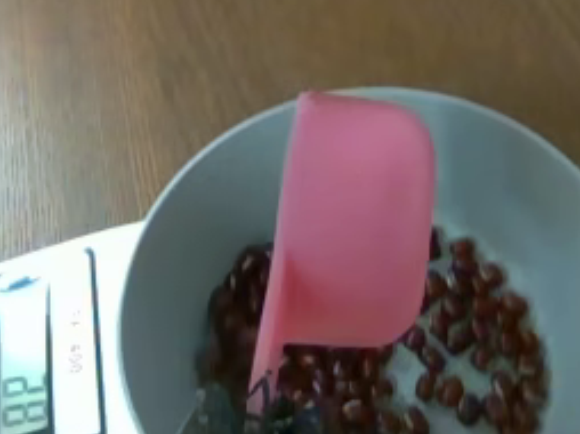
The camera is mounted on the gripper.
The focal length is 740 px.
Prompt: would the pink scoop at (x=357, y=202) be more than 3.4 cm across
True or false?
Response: False

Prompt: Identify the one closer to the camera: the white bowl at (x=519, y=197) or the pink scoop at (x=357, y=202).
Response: The pink scoop

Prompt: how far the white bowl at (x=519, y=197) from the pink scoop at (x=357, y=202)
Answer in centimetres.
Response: 10.3 cm

